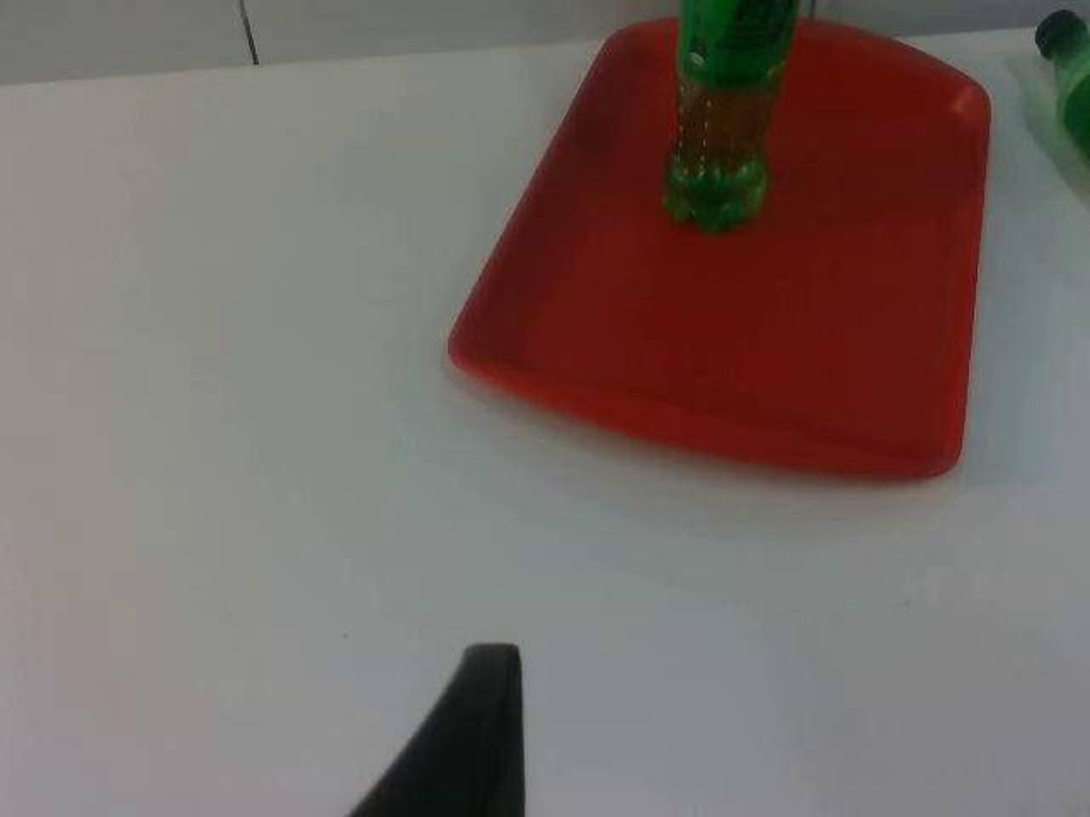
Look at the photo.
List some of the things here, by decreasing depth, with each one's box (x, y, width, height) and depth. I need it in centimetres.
- red tray: [450, 20, 540, 458]; 55.6 cm
- green plastic bottle: [664, 0, 135, 231]; 51.6 cm

